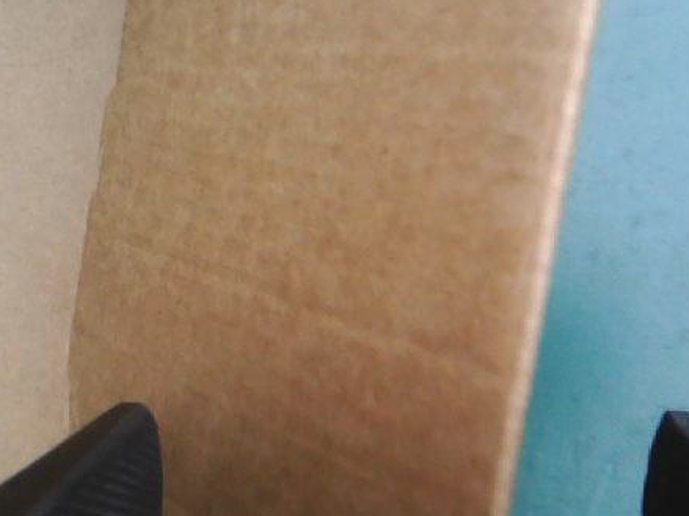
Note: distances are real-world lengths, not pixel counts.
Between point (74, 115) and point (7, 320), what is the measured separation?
0.06 metres

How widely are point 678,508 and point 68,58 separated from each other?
179 millimetres

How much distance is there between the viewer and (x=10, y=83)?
0.21 meters

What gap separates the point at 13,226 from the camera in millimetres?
212

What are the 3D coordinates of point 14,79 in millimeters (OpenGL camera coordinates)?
(-86, 47, -211)

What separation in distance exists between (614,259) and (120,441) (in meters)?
0.13

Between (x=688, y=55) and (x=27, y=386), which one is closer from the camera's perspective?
(x=688, y=55)

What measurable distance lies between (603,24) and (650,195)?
0.04 meters

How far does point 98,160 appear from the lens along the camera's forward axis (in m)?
0.21

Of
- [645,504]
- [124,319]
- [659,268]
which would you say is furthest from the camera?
[659,268]

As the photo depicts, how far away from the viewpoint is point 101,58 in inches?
8.17

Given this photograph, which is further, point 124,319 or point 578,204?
point 578,204

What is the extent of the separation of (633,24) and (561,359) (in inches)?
3.37

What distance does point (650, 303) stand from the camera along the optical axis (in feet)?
0.63

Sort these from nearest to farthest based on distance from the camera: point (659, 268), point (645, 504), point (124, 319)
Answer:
point (645, 504) → point (124, 319) → point (659, 268)

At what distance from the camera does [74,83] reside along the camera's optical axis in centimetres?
20.9

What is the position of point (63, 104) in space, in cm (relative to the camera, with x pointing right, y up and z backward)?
(-7.3, 4.0, -20.9)

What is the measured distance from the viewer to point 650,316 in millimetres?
191

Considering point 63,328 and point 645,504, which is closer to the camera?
point 645,504

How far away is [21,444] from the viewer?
21.4 cm

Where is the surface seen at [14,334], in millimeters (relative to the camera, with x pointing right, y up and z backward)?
(-87, -20, -213)

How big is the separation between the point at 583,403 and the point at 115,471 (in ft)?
0.42

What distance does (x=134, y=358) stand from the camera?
0.16 m
